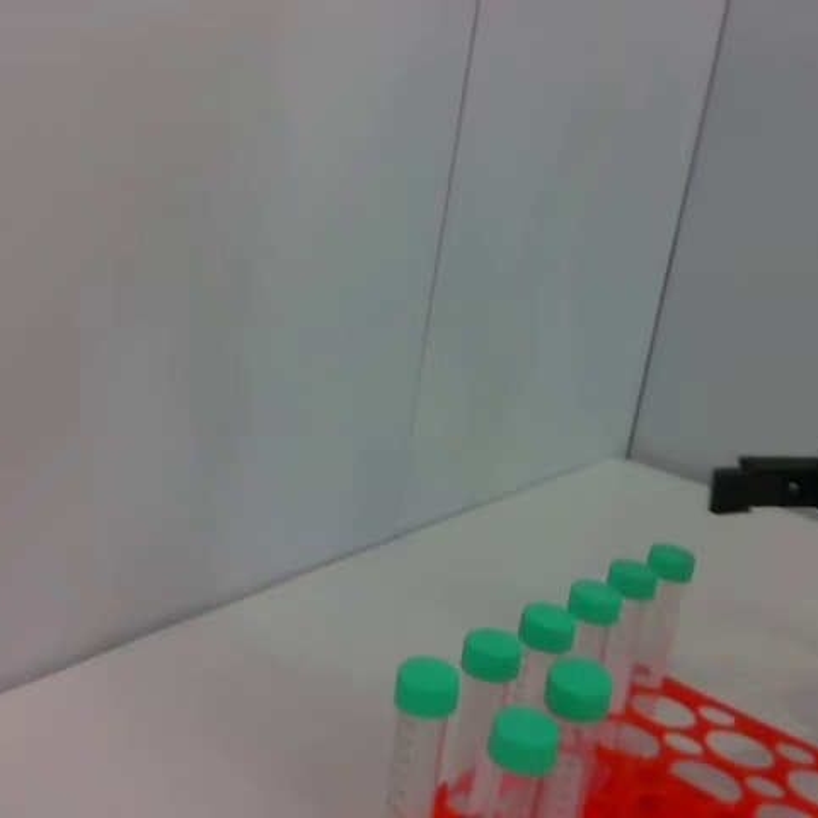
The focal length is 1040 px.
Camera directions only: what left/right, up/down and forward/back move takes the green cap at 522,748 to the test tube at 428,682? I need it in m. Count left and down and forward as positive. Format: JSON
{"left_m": 0.026, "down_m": -0.014, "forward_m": 0.020}
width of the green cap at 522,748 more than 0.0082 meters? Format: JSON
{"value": true}
